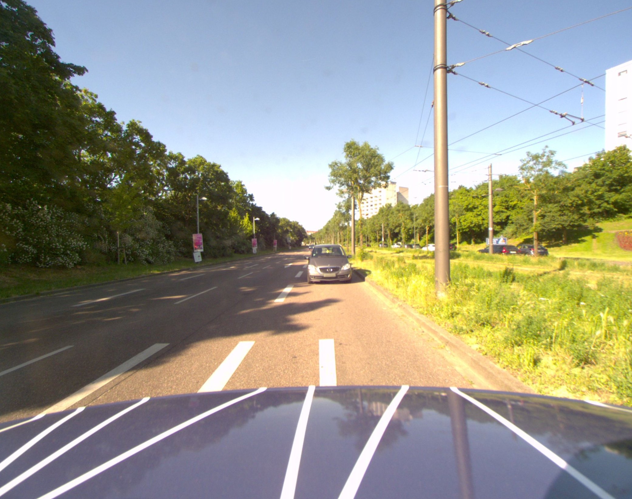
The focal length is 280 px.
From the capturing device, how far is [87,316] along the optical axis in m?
7.15

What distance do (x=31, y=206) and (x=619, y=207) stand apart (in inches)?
2313

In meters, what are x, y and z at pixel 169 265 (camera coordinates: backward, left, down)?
(-22.29, 11.97, 1.29)

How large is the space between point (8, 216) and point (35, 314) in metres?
10.3

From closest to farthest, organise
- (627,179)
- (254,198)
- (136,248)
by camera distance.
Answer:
(136,248), (627,179), (254,198)

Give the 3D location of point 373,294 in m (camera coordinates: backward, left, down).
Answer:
(-9.02, -1.84, 1.47)

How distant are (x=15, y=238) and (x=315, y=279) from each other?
14990 mm

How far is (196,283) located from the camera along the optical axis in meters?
13.0

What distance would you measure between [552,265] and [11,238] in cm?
2767

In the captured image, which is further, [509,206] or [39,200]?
[509,206]

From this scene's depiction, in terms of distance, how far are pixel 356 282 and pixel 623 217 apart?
149 ft

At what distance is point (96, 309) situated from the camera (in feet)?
26.1

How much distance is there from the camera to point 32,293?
33.2 feet

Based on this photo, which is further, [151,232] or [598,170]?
[598,170]

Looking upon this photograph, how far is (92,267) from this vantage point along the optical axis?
16.6 m

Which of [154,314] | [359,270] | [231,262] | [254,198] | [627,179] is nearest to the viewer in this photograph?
[154,314]

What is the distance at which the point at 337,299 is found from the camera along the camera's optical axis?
8.33 m

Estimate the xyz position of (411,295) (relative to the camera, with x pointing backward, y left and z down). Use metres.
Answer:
(-6.46, -2.20, 1.07)

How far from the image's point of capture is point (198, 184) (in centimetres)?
2675

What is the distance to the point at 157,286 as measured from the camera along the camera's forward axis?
41.6ft

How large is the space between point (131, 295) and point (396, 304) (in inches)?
373

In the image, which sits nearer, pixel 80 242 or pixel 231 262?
pixel 80 242

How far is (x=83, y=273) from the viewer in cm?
1544
